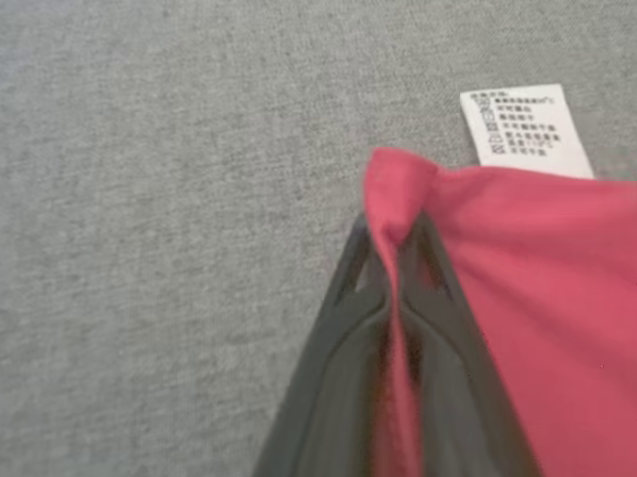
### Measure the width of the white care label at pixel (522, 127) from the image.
roughly 2.4cm

